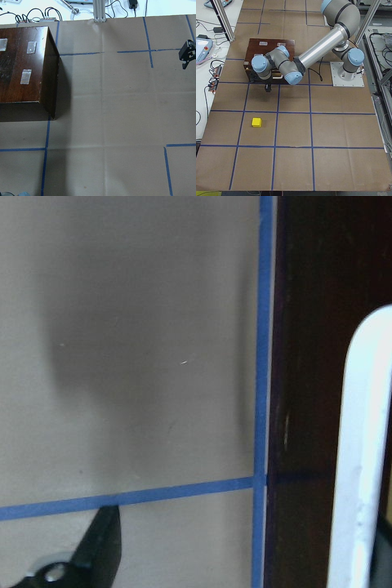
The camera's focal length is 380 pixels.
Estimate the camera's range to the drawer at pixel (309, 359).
243mm

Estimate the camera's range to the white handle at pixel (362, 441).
135mm

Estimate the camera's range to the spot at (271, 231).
256mm

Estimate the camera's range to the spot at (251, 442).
292mm

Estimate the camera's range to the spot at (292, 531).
281mm

